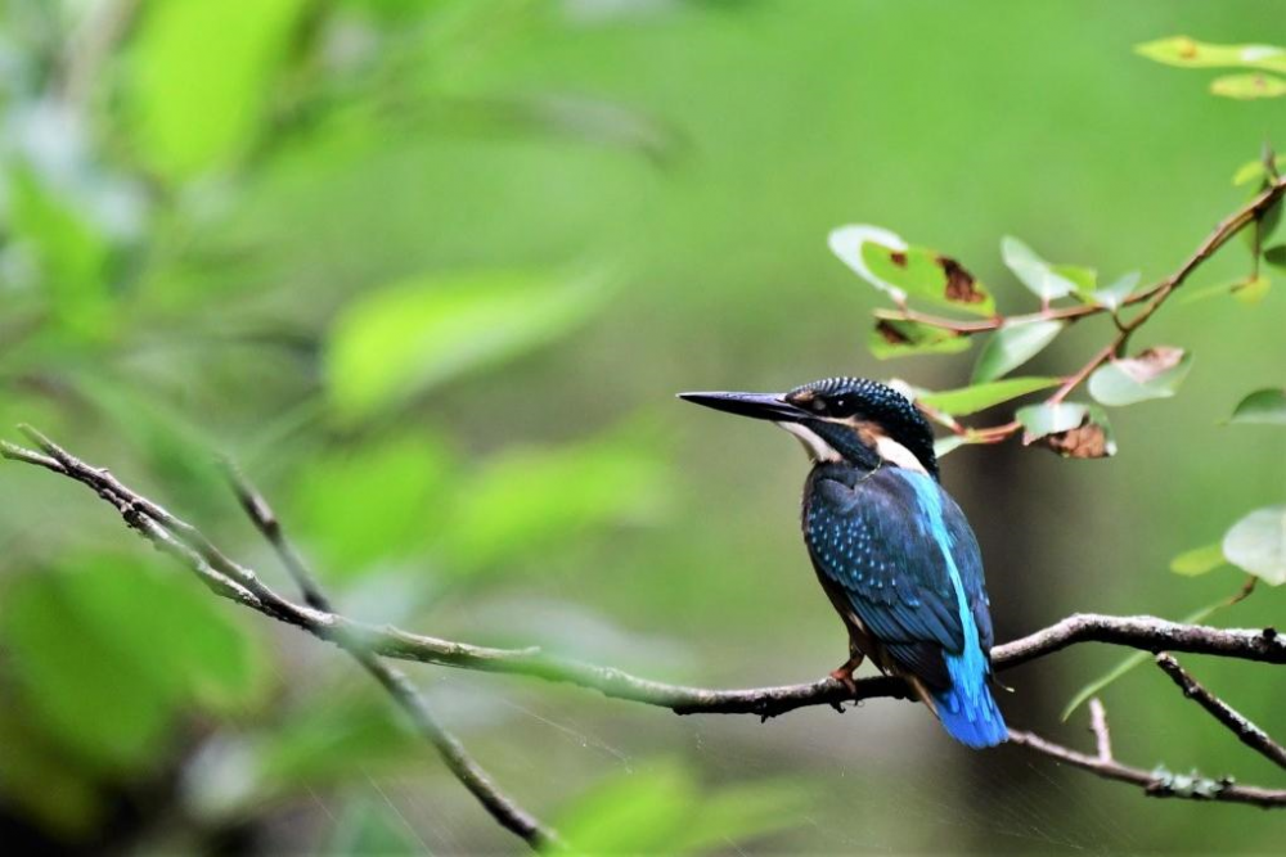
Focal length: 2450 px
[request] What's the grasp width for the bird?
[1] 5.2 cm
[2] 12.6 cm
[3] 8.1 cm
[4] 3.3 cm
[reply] [1]
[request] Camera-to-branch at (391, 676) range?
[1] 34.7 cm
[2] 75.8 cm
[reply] [2]
